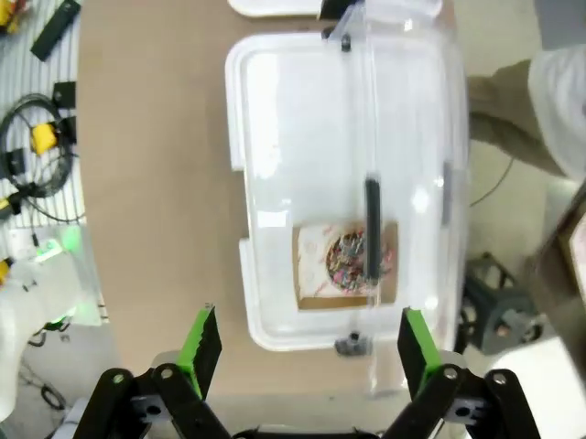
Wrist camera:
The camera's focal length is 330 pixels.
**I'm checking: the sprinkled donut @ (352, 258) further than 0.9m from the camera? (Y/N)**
N

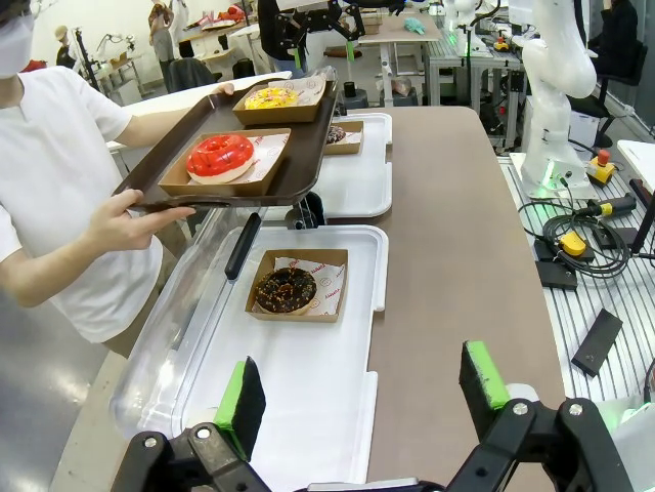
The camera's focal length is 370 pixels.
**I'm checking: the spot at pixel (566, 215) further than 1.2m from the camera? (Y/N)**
N

